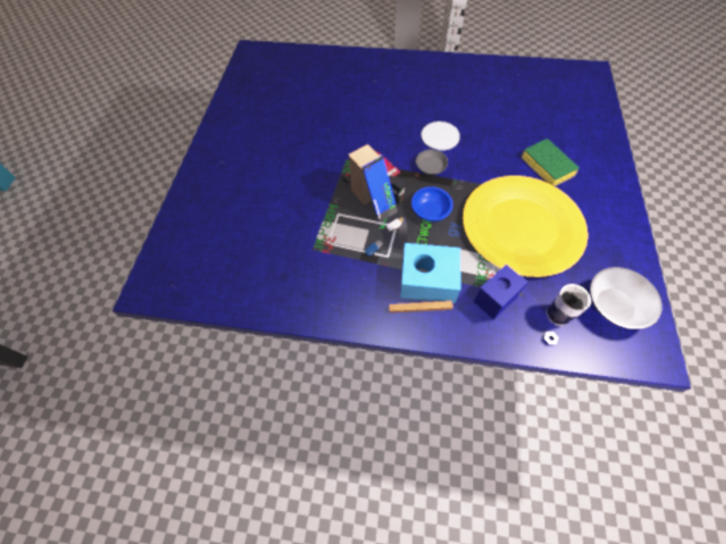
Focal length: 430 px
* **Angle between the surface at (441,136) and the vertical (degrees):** 90°
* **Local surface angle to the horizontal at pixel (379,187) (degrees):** 66°
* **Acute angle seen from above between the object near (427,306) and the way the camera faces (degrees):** 89°
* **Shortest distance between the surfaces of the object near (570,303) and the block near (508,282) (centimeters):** 5.3 cm
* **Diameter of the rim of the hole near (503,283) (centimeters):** 2.4 cm
